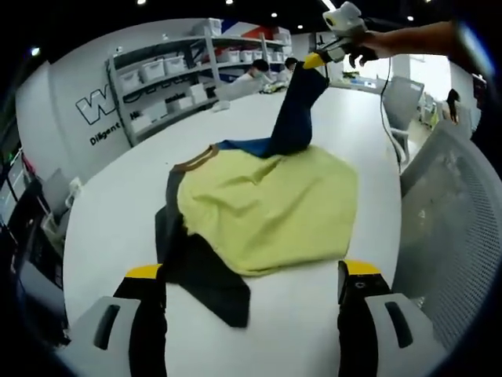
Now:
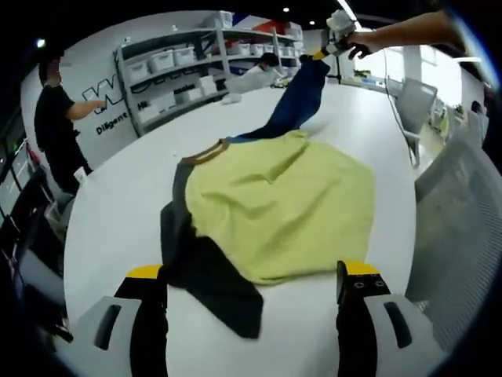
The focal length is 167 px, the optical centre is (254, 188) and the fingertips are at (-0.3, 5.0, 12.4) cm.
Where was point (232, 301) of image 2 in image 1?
[221, 293]
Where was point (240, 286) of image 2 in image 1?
[228, 279]
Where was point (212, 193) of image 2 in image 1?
[203, 196]
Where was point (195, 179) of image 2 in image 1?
[186, 184]
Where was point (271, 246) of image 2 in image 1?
[257, 241]
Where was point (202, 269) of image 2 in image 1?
[193, 264]
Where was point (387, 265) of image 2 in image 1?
[372, 256]
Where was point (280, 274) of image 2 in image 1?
[265, 266]
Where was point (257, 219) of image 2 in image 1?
[243, 217]
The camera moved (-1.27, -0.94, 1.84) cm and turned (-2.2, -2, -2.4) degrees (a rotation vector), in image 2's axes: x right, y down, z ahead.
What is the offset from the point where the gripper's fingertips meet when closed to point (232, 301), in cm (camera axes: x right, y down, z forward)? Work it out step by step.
In image 1: (221, 293)
Lens distortion: too large to triangulate
Depth by eye ≈ 14.6 cm
Right of the camera ≈ -2.3 cm
Down from the camera ≈ 12.0 cm
Offset = (right, down, depth) - fingertips = (-2.3, 12.0, 14.6) - (-0.3, 5.0, 12.4) = (-2.0, 7.0, 2.2) cm
Between the fingers? no
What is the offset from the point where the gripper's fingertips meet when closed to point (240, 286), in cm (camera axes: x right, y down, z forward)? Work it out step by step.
In image 1: (228, 279)
Lens distortion: too large to triangulate
Depth by eye ≈ 15.6 cm
Right of the camera ≈ -1.5 cm
Down from the camera ≈ 10.5 cm
Offset = (right, down, depth) - fingertips = (-1.5, 10.5, 15.6) - (-0.3, 5.0, 12.4) = (-1.2, 5.5, 3.2) cm
Between the fingers? no
